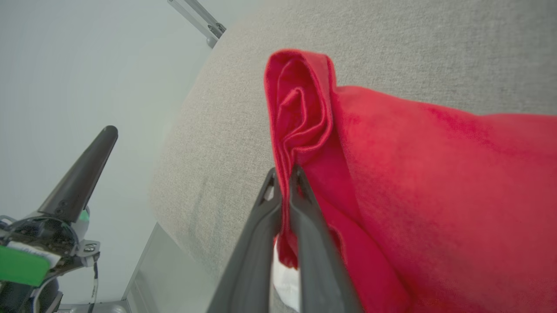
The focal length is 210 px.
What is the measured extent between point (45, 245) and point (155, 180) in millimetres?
254

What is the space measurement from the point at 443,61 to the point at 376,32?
79 millimetres

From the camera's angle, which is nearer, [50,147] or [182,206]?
[182,206]

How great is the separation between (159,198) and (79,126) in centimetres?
61.1

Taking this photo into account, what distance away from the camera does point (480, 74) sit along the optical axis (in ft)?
0.463

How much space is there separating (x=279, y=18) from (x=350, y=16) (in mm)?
155

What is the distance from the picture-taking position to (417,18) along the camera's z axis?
19.2 centimetres

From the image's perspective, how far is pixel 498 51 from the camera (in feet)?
0.459

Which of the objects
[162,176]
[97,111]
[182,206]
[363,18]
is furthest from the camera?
[97,111]

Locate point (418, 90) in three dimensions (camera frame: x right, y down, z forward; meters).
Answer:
(0.109, -0.049, 0.163)

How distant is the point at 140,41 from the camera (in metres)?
0.813

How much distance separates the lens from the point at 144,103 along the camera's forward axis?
0.885 meters

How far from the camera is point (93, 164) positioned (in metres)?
0.173

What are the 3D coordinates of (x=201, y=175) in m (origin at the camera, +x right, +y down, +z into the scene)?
(-0.107, 0.030, 0.302)

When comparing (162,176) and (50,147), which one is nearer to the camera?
(162,176)

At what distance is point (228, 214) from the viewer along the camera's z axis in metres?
0.244

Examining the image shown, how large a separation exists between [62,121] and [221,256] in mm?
775

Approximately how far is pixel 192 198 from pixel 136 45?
0.819m

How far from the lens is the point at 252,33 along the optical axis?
398 mm

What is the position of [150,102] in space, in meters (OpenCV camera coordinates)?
(-0.533, -0.220, 0.899)

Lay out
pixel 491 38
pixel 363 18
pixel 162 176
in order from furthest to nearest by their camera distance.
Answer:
pixel 162 176 > pixel 363 18 > pixel 491 38

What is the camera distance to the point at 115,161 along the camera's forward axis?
779 mm

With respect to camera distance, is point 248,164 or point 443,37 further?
point 248,164
